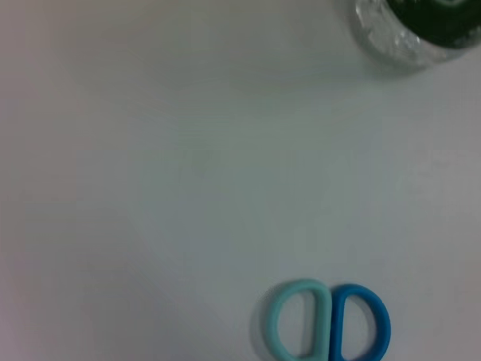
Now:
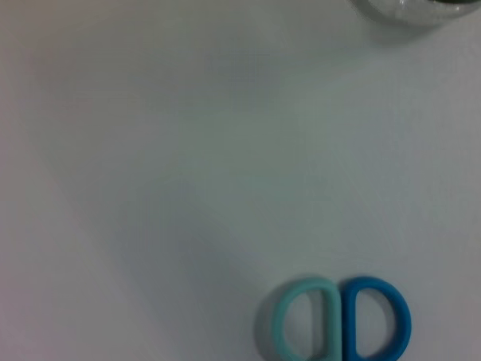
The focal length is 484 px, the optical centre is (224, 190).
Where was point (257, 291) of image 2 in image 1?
[255, 288]
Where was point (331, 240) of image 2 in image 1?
[325, 247]
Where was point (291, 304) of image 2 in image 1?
[284, 303]
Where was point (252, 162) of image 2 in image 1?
[259, 167]
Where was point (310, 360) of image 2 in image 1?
[299, 357]
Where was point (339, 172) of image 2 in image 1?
[336, 186]
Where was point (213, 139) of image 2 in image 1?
[227, 141]
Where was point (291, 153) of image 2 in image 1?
[295, 163]
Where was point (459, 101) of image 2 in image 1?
[439, 137]
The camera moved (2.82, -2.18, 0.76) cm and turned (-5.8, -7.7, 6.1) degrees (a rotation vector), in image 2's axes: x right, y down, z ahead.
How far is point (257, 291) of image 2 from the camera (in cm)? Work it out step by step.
Same point in image 1: (255, 288)
Lens distortion: small
With the camera's turn undone = (255, 288) rotated by (5.8, 7.7, -6.1) degrees = (328, 232)
Shift in x = 328 − 257 = 71 px
Pixels from centre = 328 − 224 = 104 px
Depth = (focal length × move right − pixels from centre × move ahead) ÷ shift = (484 × 2.82 − 104 × 0.76) ÷ 71 = (1364.88 − 79.04) ÷ 71 = 1285.84 ÷ 71 = 18.1 cm
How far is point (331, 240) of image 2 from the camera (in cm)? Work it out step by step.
Same point in image 1: (325, 247)
Lens distortion: small
With the camera's turn undone = (325, 247) rotated by (5.8, 7.7, -6.1) degrees = (398, 184)
Shift in x = 398 − 331 = 67 px
Pixels from centre = 398 − 224 = 174 px
Depth = (focal length × move right − pixels from centre × move ahead) ÷ shift = (484 × 2.82 − 174 × 0.76) ÷ 67 = (1364.88 − 132.24) ÷ 67 = 1232.64 ÷ 67 = 18.4 cm
